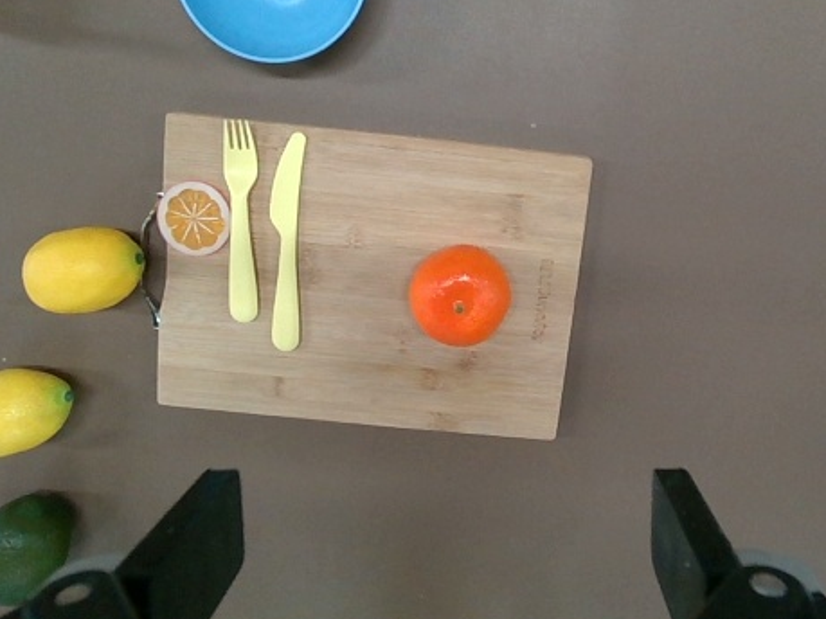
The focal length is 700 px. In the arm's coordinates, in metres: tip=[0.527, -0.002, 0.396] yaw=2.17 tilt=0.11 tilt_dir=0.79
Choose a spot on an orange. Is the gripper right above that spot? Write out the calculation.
Orange: pixel (461, 287)
Where the gripper would land: (469, 202)
Gap right in the image ≈ -0.006 m
Gap up in the image ≈ -0.050 m
Image right, in the arm's axes = (cos(yaw), sin(yaw)) = (cos(2.17), sin(2.17)) = (-0.564, 0.826)
Image up, in the arm's axes = (-sin(yaw), cos(yaw)) = (-0.826, -0.564)
Move = gap right · image right + gap up · image up = -0.006 · (-0.564, 0.826) + (-0.050) · (-0.826, -0.564) = (0.045, 0.023) m
Target = tip + move = (0.527, -0.002) + (0.045, 0.023) = (0.572, 0.021) m
Distance to move = √(0.045² + 0.023²) = 0.051 m
Lined up (within 0.02 m)? 0.051 ≥ 0.02, so no
